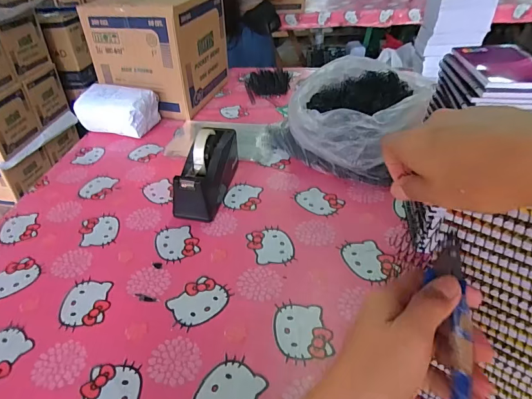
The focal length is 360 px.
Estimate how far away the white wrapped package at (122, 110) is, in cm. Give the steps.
Opposite edges: (73, 105), (160, 116)
Real size ≈ 23.3 cm
Size in pixels = √((160 - 73)² + (116 - 105)²) = 88 px
Depth = focal length · real size / size in pixels = 360 · 23.3 / 88 = 95.3 cm
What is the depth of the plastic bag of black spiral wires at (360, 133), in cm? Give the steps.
Opposite edges: (379, 60), (321, 170)
Real size ≈ 27.4 cm
Size in pixels = √((379 - 321)² + (170 - 60)²) = 124 px
Depth = focal length · real size / size in pixels = 360 · 27.4 / 124 = 79.5 cm
